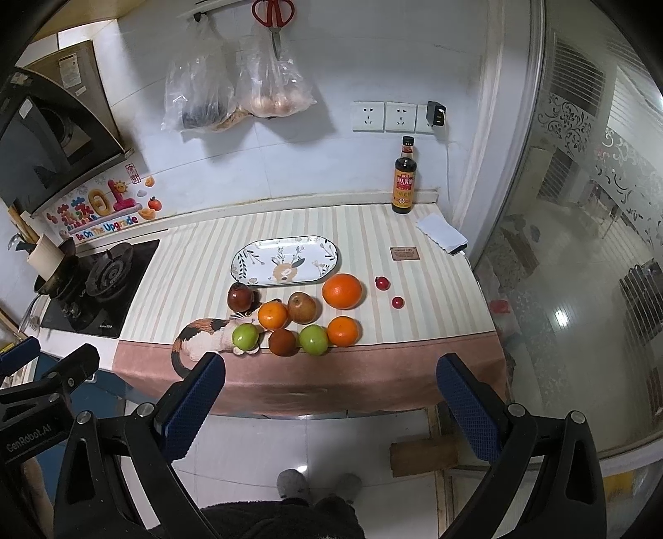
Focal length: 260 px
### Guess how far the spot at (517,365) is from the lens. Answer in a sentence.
In this image, the depth of the spot at (517,365) is roughly 22.0 in.

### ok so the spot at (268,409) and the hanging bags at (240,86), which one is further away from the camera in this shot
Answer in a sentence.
Given the spot at (268,409) and the hanging bags at (240,86), the farther one from the lens is the spot at (268,409).

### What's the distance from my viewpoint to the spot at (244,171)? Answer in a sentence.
The camera sees the spot at (244,171) at a depth of 27.8 in.

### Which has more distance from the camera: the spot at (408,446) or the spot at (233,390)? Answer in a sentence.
Comparing the spot at (408,446) and the spot at (233,390), the more distant object is the spot at (408,446).

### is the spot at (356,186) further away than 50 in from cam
No

